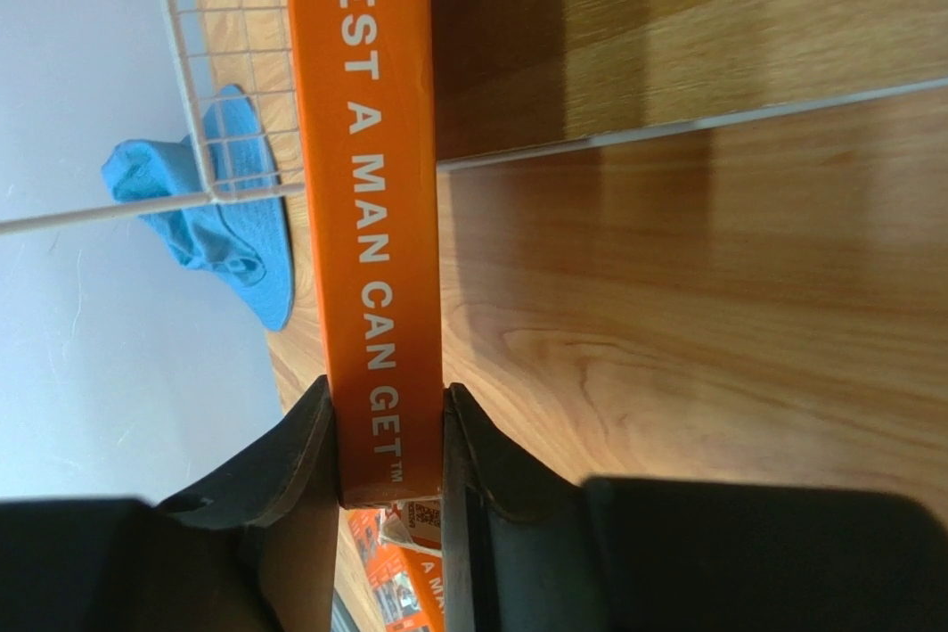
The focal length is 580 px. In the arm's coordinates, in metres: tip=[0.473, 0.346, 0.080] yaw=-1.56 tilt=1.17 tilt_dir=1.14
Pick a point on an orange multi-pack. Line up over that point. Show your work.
Orange multi-pack: pixel (363, 38)
Where the gripper would land: (569, 335)
Gap right in the image ≈ 0.016 m (as if seen from straight overhead; perspective puts the point's pixel left of the landing spot)
Gap up in the image ≈ 0.082 m
Image right, in the arm's axes = (cos(yaw), sin(yaw)) = (cos(-1.56), sin(-1.56)) = (0.011, -1.000)
Image up, in the arm's axes = (-sin(yaw), cos(yaw)) = (1.000, 0.011)
Move = gap right × image right + gap up × image up = 0.016 × (0.011, -1.000) + 0.082 × (1.000, 0.011) = (0.082, -0.015) m
New position = tip + move = (0.473, 0.346) + (0.082, -0.015) = (0.555, 0.331) m
Distance to move = √(0.082² + (-0.015)²) = 0.083 m
Already lined up (within 0.02 m)? 0.083 ≥ 0.02, so no
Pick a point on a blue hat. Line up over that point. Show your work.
Blue hat: pixel (228, 239)
Where the gripper would land: (569, 335)
Gap right in the image ≈ -0.352 m
Gap up in the image ≈ -0.073 m (as if seen from straight overhead; perspective puts the point's pixel above the landing spot)
Image right, in the arm's axes = (cos(yaw), sin(yaw)) = (cos(-1.56), sin(-1.56)) = (0.011, -1.000)
Image up, in the arm's axes = (-sin(yaw), cos(yaw)) = (1.000, 0.011)
Move = gap right × image right + gap up × image up = -0.352 × (0.011, -1.000) + (-0.073) × (1.000, 0.011) = (-0.077, 0.351) m
New position = tip + move = (0.473, 0.346) + (-0.077, 0.351) = (0.396, 0.697) m
Distance to move = √((-0.077)² + 0.351²) = 0.359 m
Already lined up (within 0.02 m)? 0.359 ≥ 0.02, so no
